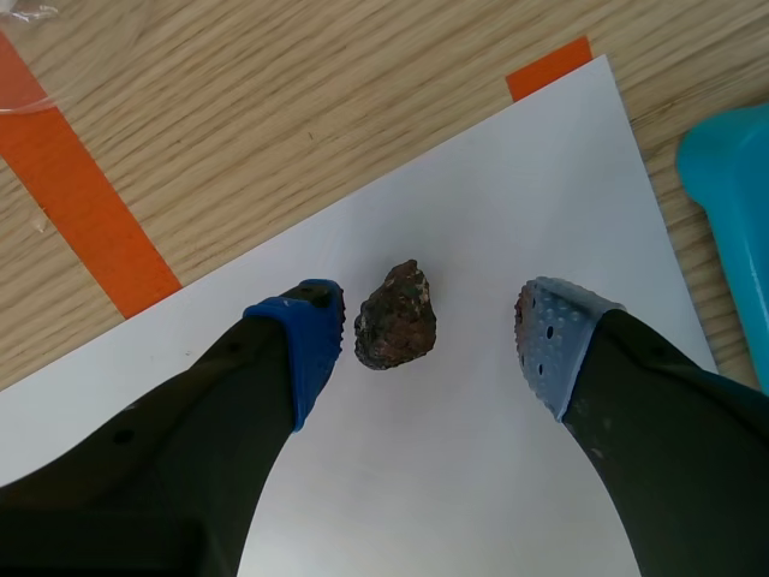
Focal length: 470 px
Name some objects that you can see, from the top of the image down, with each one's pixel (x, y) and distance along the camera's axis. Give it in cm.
clear plastic container: [70, 47], 10.9 cm
orange tape strip: [522, 83], 10.9 cm
orange tape strip: [42, 149], 11.7 cm
turquoise plastic container: [723, 161], 10.2 cm
dark brown rock: [395, 326], 10.8 cm
white paper sheet: [446, 463], 14.3 cm

